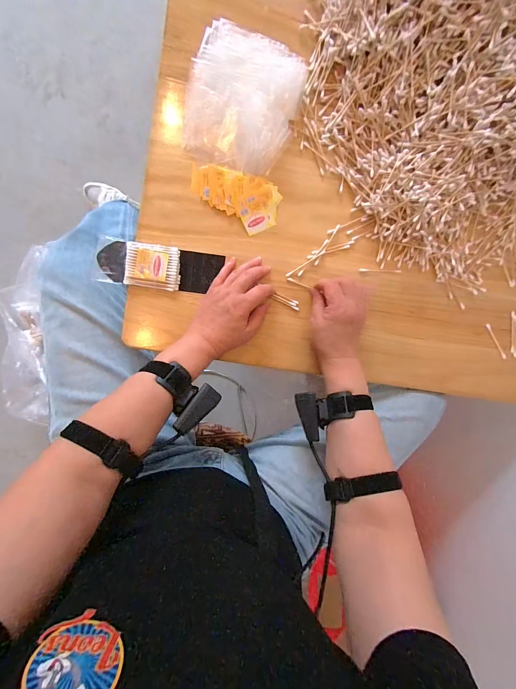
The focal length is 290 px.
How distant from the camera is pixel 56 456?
27.8 centimetres

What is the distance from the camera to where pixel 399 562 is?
289 mm

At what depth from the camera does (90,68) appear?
2.776 feet

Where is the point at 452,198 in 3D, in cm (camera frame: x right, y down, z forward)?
(29.2, -22.0, 43.5)

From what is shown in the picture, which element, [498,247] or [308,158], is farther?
[498,247]

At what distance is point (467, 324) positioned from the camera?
50.5cm

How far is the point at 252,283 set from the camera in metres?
0.42

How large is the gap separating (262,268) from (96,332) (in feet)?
0.92

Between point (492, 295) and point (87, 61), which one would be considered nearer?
point (492, 295)

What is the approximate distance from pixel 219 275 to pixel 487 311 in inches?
18.53

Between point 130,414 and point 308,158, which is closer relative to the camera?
point 130,414

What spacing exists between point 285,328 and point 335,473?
0.721 ft

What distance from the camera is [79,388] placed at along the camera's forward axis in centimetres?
43.2

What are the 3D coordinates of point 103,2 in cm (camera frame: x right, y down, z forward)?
(-42.2, -93.3, 79.2)

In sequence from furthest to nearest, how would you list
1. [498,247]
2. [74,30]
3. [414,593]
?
[74,30], [498,247], [414,593]

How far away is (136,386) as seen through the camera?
34.3 centimetres

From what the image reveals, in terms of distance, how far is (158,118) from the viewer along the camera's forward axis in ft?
1.37

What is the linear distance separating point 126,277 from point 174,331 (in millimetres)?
104

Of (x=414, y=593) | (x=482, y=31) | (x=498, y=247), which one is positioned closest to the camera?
(x=414, y=593)

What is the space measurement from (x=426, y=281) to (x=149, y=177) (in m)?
0.47

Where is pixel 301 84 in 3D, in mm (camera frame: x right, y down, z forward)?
(62, -370, 413)

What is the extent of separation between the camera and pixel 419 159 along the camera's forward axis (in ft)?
1.38

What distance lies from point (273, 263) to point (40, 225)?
0.87m
